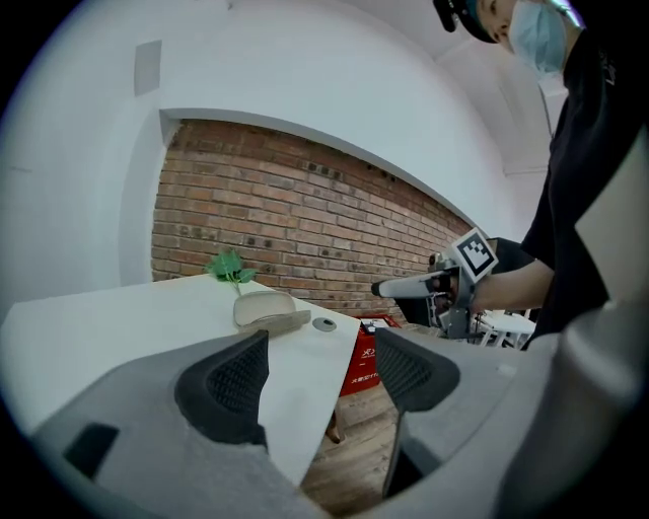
Estimate the distance from the camera to point (352, 130). In centimetres, please. A rough figure will do. Tell me briefly.

57 centimetres or so.

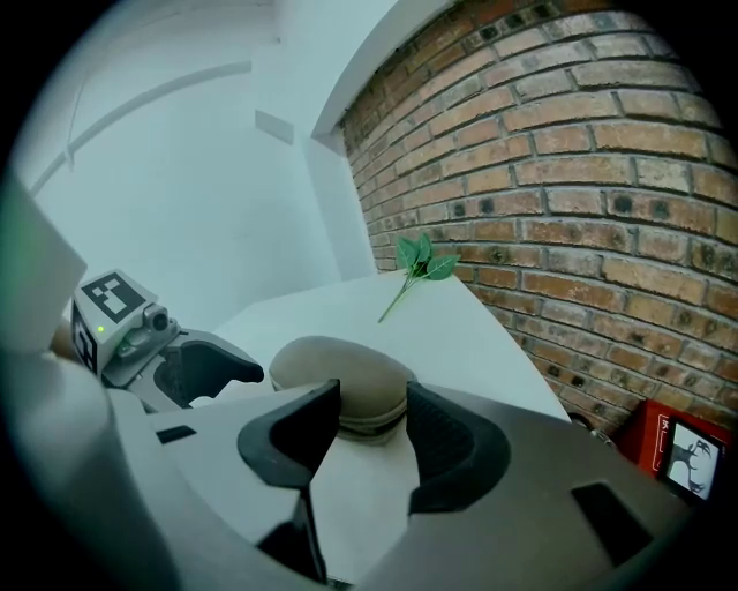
Estimate the distance from the camera to point (218, 323). In centimetres, please. A rough figure will do. Tell me briefly.

69 centimetres or so.

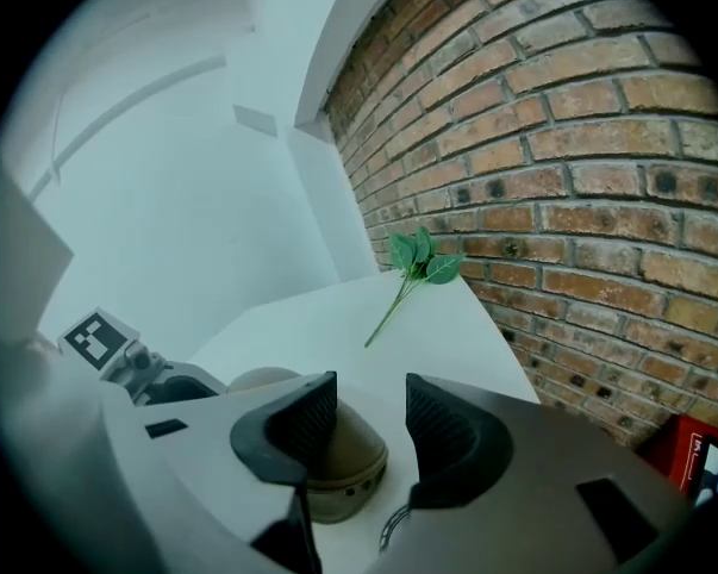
Estimate the distance from the camera to point (308, 344). In centimetres, please. A rough figure will do. Tell me briefly.

31 centimetres or so.

